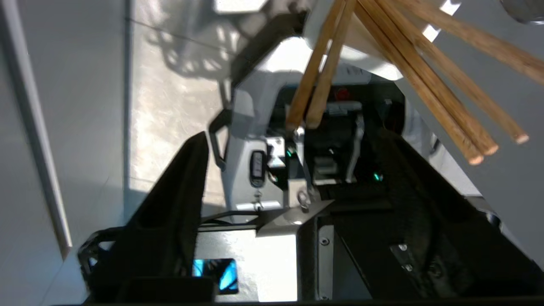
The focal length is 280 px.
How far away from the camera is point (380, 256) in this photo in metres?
0.295

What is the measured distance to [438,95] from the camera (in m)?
0.157

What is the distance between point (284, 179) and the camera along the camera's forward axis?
2.545ft

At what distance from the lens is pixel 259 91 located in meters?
0.567

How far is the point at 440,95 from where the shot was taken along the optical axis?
0.511 ft

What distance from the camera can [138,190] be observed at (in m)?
1.137

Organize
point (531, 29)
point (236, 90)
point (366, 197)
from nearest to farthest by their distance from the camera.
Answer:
point (531, 29), point (366, 197), point (236, 90)

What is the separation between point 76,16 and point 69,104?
0.475ft

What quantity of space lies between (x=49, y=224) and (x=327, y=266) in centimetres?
48.8

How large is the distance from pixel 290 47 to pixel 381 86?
0.228 metres

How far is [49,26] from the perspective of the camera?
37.5 centimetres

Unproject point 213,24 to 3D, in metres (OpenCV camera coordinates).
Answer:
(-0.151, -0.346, 0.715)

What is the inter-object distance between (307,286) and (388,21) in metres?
0.323

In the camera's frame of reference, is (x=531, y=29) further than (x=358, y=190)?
No

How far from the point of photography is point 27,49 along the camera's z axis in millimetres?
339

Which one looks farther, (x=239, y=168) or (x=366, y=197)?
(x=239, y=168)

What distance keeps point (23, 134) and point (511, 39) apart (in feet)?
1.661

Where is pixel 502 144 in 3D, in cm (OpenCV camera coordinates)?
(11.5, -0.7, 13.6)

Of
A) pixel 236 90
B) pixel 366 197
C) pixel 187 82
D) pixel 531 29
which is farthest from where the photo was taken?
pixel 187 82

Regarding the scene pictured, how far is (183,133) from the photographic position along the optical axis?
945 millimetres

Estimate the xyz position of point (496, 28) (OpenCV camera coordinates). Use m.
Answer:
(0.116, -0.067, 0.141)

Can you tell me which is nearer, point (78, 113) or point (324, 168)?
point (78, 113)

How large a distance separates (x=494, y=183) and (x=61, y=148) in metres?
0.592
